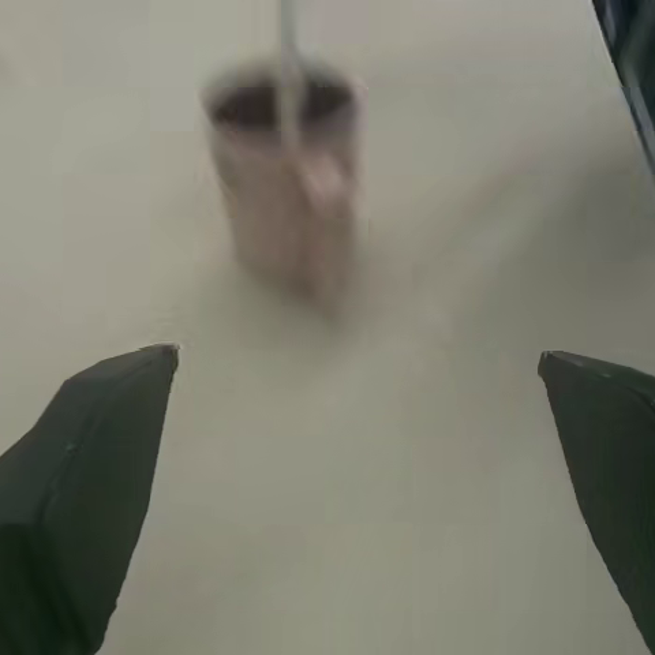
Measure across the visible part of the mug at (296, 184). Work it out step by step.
True span ≈ 7.0 cm
Edges: (221, 184), (355, 184)
Span in the image = 355 − 221 = 134 px
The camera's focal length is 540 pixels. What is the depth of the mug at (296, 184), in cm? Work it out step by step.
Depth = focal length × true span / span in the image = 540 × 7.0 / 134 = 28.2 cm
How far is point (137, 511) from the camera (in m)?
0.080
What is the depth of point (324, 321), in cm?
29.3
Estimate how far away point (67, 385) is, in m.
0.075
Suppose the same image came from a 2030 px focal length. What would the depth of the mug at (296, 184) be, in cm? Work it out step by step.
Depth = focal length × true span / span in the image = 2030 × 7.0 / 134 = 106.0 cm
